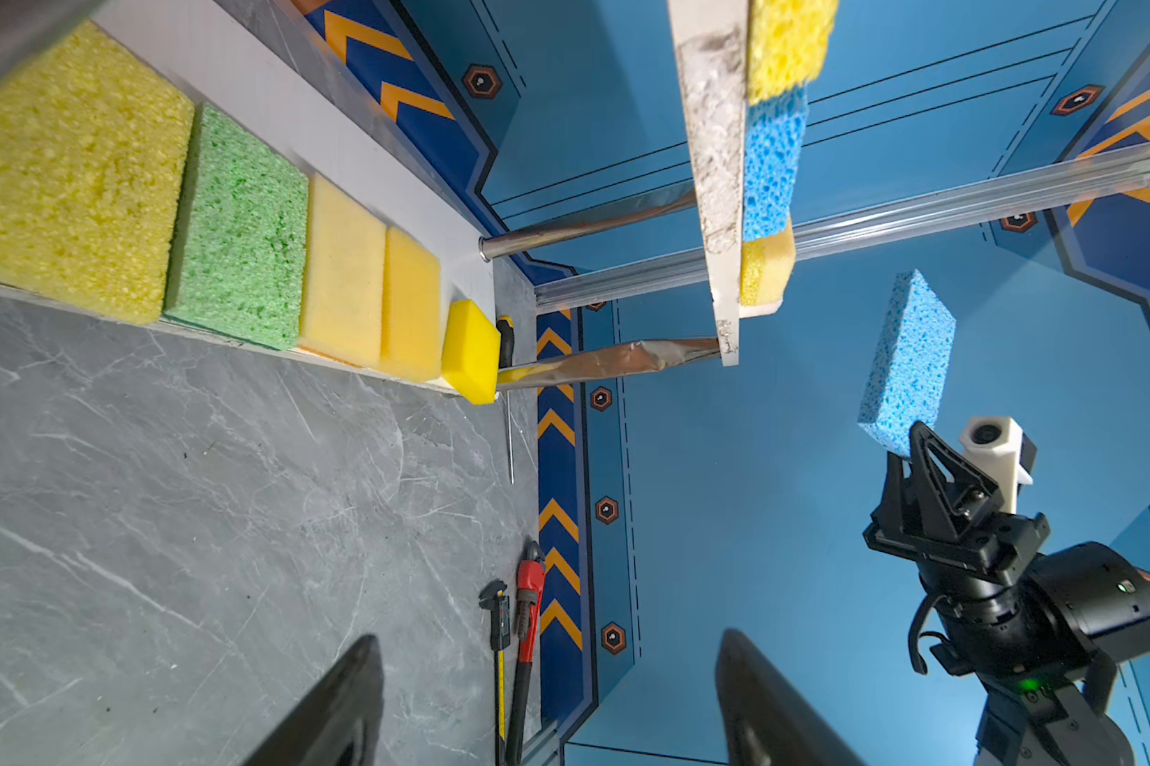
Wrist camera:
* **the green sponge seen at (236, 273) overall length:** 0.12 m
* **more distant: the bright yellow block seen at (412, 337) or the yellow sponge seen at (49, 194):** the bright yellow block
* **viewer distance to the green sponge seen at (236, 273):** 0.26 m
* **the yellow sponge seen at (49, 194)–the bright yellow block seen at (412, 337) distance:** 0.22 m
